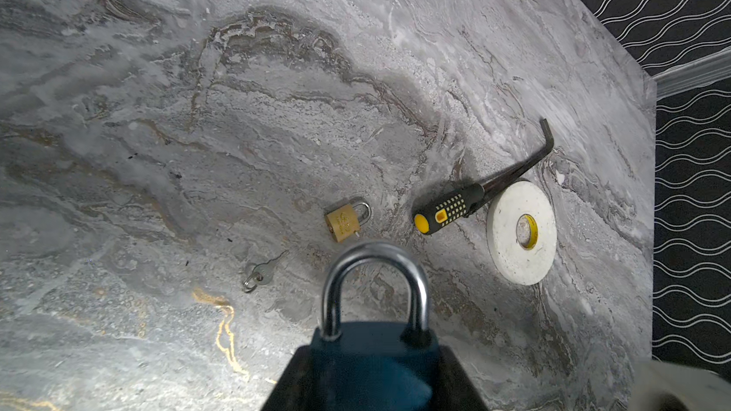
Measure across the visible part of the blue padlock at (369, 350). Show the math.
True size ≈ 3.6 cm
Opposite edges: (311, 350), (438, 350)
Size in pixels = 438 - 311 = 127 px
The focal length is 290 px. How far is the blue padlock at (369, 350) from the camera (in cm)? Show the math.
Distance = focal length × true size / size in pixels = 290 × 3.6 / 127 = 8.2 cm
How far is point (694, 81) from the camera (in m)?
0.598
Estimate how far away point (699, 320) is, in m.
0.497
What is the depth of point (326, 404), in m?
0.080
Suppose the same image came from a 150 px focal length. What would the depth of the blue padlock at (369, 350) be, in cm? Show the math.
Distance = focal length × true size / size in pixels = 150 × 3.6 / 127 = 4.3 cm
